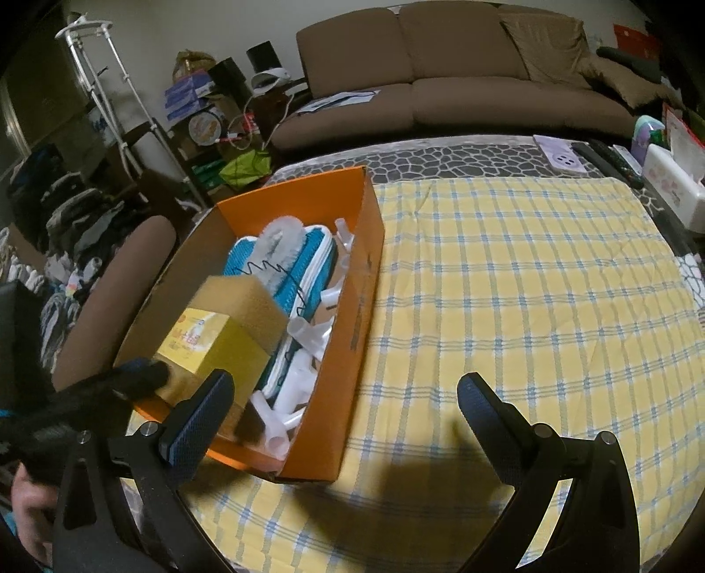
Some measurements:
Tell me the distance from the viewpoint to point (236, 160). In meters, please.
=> In this image, the depth of point (236, 160) is roughly 1.153m.
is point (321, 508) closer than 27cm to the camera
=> Yes.
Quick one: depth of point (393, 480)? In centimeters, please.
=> In this image, the depth of point (393, 480) is roughly 16.0cm.
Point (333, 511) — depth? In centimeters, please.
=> From the viewpoint of this photo, point (333, 511) is 15.4cm away.
